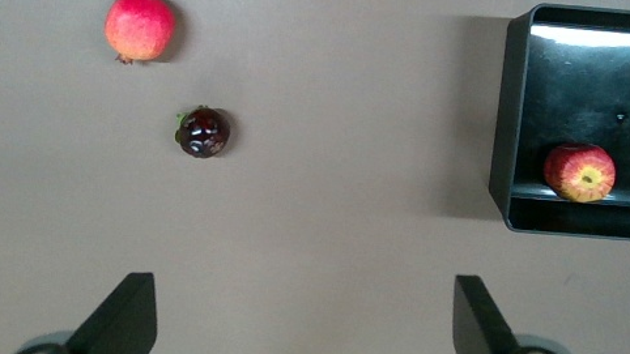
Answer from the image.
### Measuring horizontal pixel position from the image's left edge, is the apple farther from that edge than the dark maroon round fruit near (203,132)?
Yes

### Going straight to the dark maroon round fruit near (203,132) from the apple, does the wrist move toward the image's left or right side?
Left

